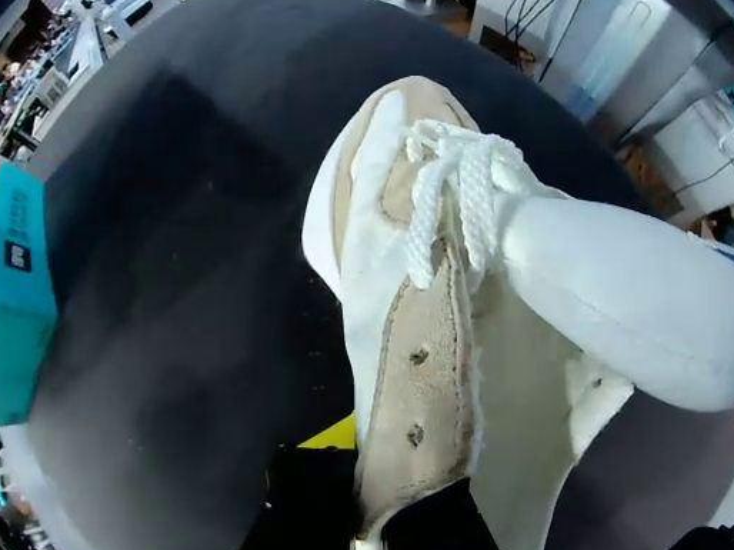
The z-distance from the camera to point (140, 420) is 212 mm.
The estimated distance from point (240, 540) to point (293, 343) is 207 mm.
The segment joining point (217, 459) and point (574, 93) has a length of 805 mm.
Going straight from point (293, 342) to point (140, 420) covers 193 mm.
The estimated depth of point (574, 93) from the camera is 428 mm.
The range from the camera to point (293, 342) is 220 mm.
